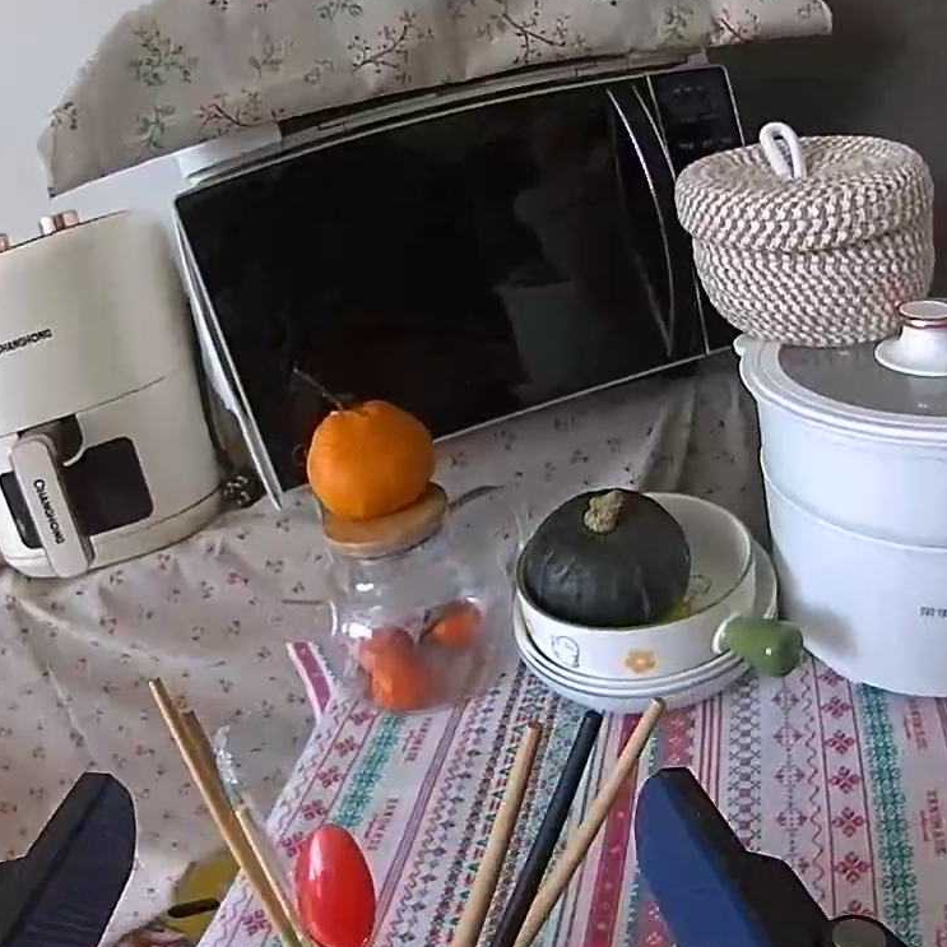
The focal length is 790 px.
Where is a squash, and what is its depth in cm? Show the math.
Location: (607, 560)
Edge pixels: (521, 558), (690, 558)
Size in pixels = 690 - 521 = 169 px
True size: about 10.1 cm
Distance = focal length * true size / size in pixels = 790 * 10.1 / 169 = 47.2 cm
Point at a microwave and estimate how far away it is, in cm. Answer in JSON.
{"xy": [464, 255], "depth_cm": 53.6}
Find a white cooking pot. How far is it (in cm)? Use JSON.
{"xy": [925, 463], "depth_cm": 29.7}
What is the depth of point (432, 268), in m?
0.536
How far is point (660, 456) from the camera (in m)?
0.657
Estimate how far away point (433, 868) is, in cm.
40.0
